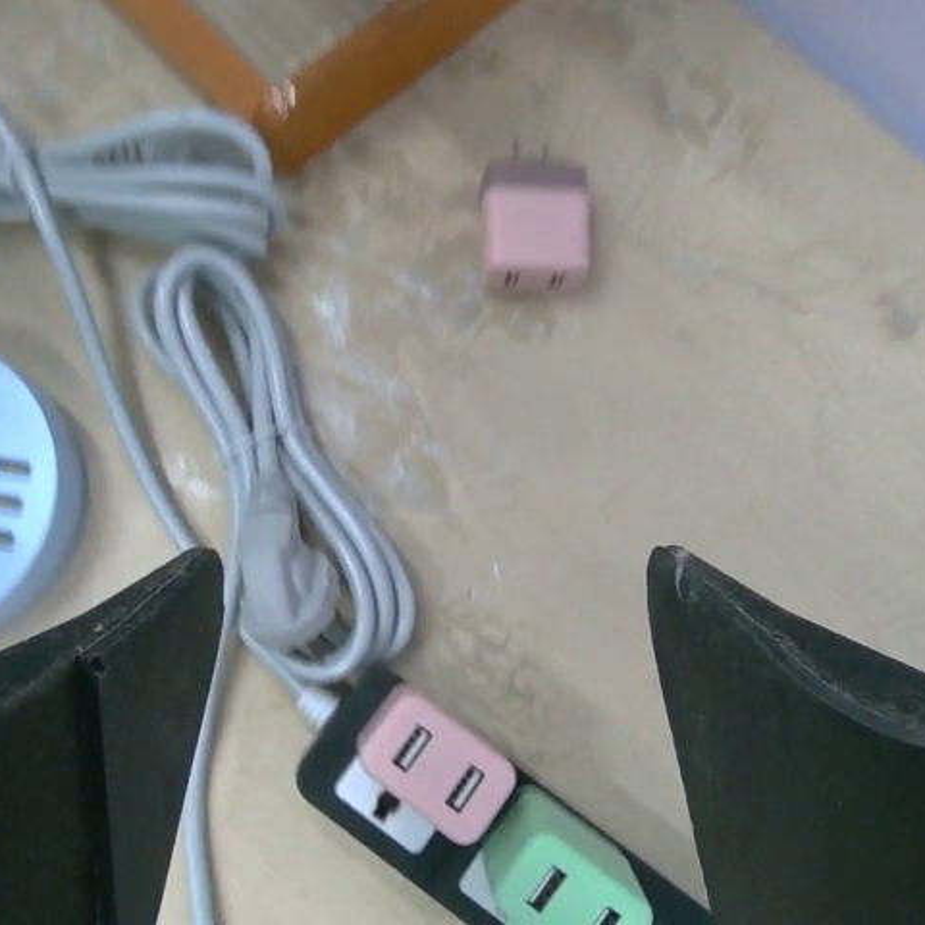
What 3D move in camera directions (left/right, up/down, forward/back) takes the green plug near 561,872 to the position of the dusty-pink square USB plug near 436,766? A rough figure will do. Left: 33 mm, up: 27 mm, forward: 5 mm
so is the black power strip more than 200 mm from the fingertips in a straight line or what? Answer yes or no. No
